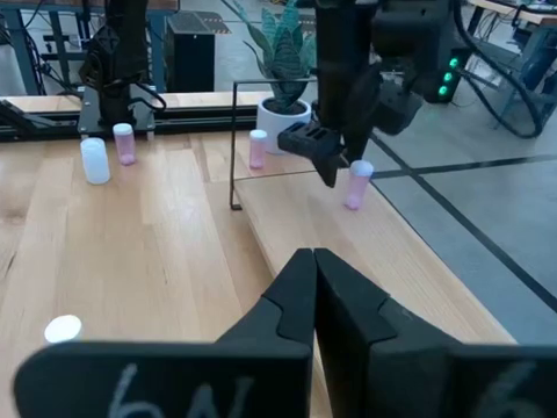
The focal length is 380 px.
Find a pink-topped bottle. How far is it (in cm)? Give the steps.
Position in the image: (357, 184)
Opposite edges: (348, 207), (365, 160)
Size in pixels = √((365 − 348)² + (207 − 160)²) = 50 px
Actual size ≈ 6.7 cm
Depth = focal length × actual size ÷ size in pixels = 380 × 6.7 ÷ 50 = 50.9 cm
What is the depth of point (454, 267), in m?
1.769
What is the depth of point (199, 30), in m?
2.832
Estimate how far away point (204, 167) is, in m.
0.630
